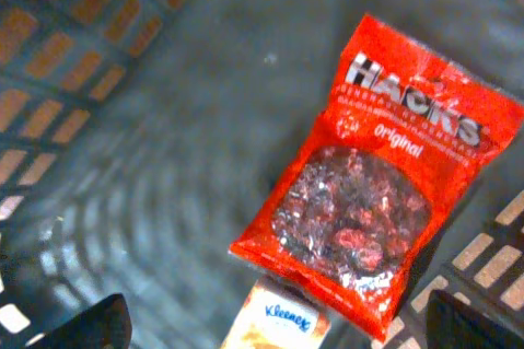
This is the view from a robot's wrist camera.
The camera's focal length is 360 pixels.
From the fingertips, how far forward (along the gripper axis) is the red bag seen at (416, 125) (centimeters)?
12.1 cm.
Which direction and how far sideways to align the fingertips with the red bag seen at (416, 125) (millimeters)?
76 mm to the right.
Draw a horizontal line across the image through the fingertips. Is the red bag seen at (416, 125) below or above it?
Above.
